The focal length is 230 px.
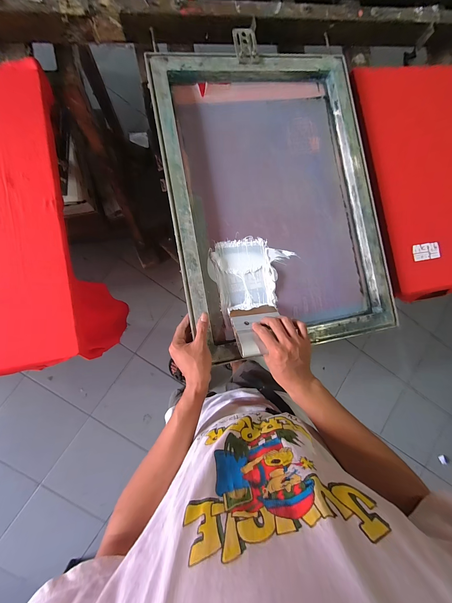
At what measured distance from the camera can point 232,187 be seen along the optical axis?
0.543 m

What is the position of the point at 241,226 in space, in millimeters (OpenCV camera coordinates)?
(35, -171, 537)

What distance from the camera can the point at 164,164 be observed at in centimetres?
49.2

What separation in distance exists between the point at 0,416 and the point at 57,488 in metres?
0.483

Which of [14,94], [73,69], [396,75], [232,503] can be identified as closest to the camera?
[232,503]

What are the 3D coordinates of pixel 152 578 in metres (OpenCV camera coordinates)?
(-0.058, 0.219, 0.186)

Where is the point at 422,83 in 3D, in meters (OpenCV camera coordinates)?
(0.656, -0.728, 0.784)

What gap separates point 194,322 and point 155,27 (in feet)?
2.132

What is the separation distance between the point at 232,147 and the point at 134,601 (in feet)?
2.266

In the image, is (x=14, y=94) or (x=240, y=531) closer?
(x=240, y=531)

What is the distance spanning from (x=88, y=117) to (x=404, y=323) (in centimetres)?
203.5

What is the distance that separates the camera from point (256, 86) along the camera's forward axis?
552mm

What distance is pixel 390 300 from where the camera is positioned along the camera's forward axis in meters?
0.558

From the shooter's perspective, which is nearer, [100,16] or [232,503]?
[232,503]

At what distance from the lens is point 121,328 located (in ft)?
2.234

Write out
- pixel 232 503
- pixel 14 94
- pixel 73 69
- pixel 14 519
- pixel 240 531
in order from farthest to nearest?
pixel 14 519 → pixel 73 69 → pixel 14 94 → pixel 232 503 → pixel 240 531

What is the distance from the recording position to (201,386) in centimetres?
43.2

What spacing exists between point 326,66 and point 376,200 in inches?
13.30

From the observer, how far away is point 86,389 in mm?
1302

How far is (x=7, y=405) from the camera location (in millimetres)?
1252

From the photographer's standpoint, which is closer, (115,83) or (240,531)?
(240,531)

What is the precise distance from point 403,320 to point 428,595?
74.78 inches

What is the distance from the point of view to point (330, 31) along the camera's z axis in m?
0.584
